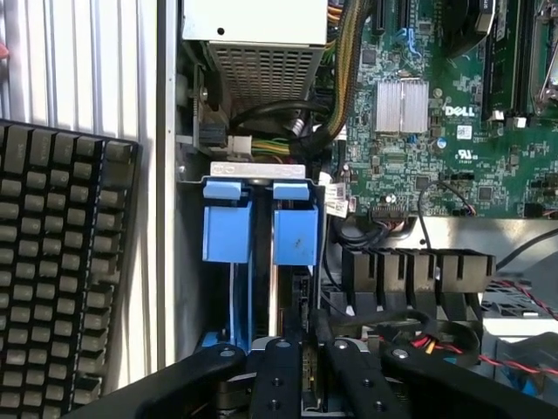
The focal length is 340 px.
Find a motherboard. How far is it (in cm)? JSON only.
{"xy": [453, 131], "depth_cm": 30.1}
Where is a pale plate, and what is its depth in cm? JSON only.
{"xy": [258, 170], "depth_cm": 16.2}
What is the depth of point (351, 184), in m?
0.303
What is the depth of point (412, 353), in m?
0.099
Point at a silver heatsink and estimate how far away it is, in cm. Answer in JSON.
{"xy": [401, 105], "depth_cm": 28.9}
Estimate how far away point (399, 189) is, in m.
0.304
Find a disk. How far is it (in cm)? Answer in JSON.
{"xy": [295, 231], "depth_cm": 16.3}
